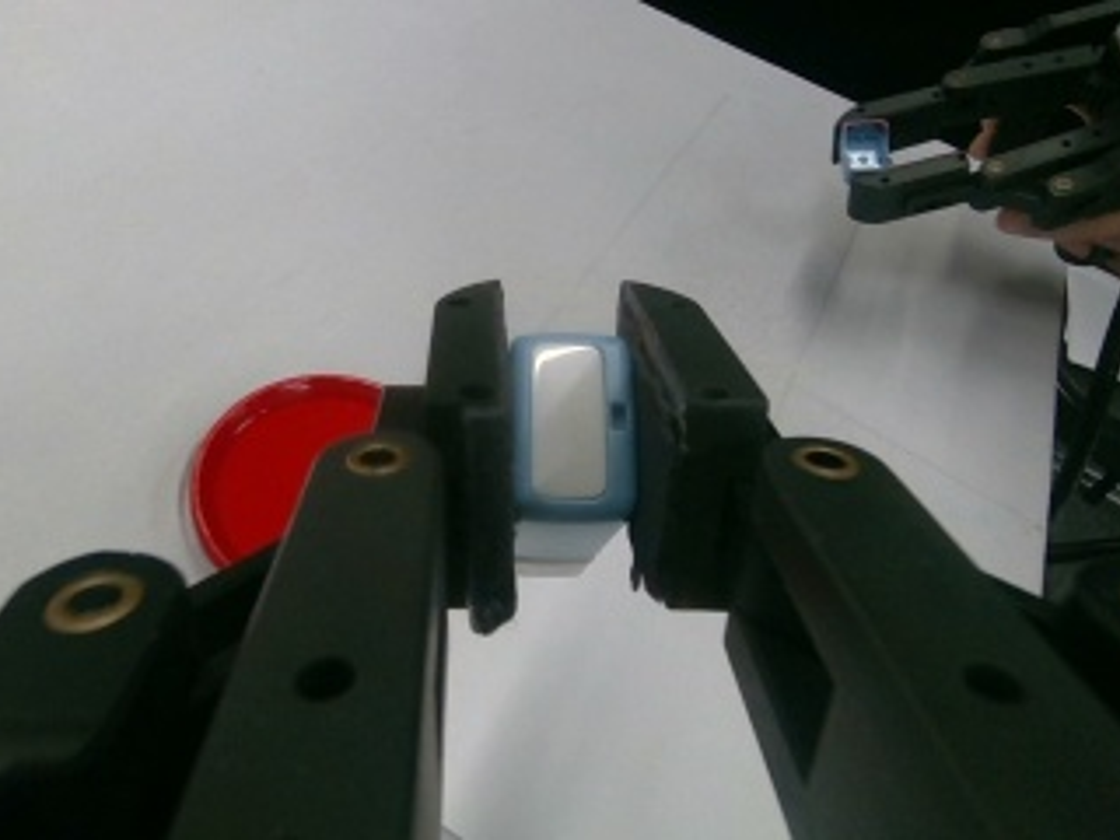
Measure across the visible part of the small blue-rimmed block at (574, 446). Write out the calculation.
True span ≈ 2.5 cm
Edges: (571, 337), (576, 519)
Span in pixels = √((576 - 571)² + (519 - 337)²) = 182 px
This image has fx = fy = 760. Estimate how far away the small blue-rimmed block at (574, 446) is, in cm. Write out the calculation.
Depth = focal length · true span / span in pixels = 760 · 2.5 / 182 = 10.4 cm
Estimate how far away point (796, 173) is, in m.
0.389
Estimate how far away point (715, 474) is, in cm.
8.6
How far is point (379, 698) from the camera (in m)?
0.052
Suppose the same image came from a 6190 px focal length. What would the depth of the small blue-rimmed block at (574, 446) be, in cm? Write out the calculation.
Depth = focal length · true span / span in pixels = 6190 · 2.5 / 182 = 85.0 cm
